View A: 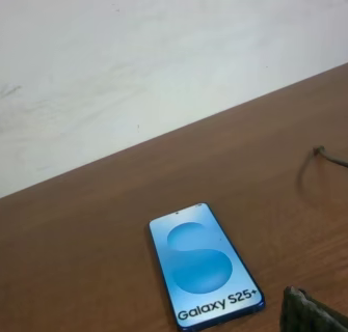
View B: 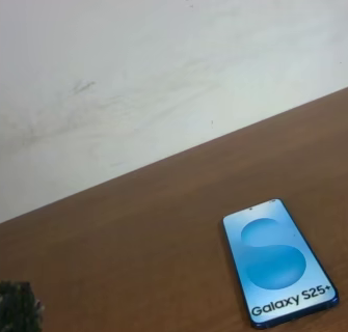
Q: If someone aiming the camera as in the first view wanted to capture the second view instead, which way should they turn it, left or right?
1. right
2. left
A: 2.
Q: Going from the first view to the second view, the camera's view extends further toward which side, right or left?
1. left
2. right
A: 1.
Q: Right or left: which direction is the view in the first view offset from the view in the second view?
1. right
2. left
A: 1.
